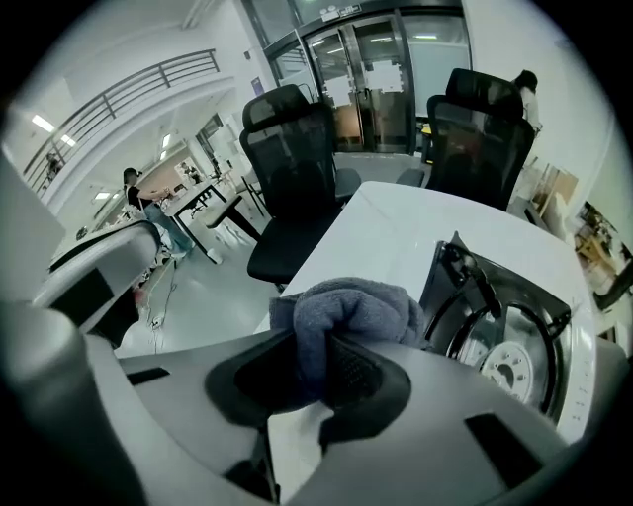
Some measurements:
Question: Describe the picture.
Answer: A gripper holds a blue-grey cloth at the edge of a white table with a black and silver stove on it, with two black office chairs, glass doors and a few people in the bright room beyond.

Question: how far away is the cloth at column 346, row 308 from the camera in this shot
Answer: 95 millimetres.

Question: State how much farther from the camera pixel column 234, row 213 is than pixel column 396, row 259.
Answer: 459 millimetres.

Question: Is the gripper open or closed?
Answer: The gripper looks partly closed, with its jaws holding something between them.

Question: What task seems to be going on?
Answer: The robot seems to be handling a cloth, perhaps to wipe the white tabletop or the stove on it.

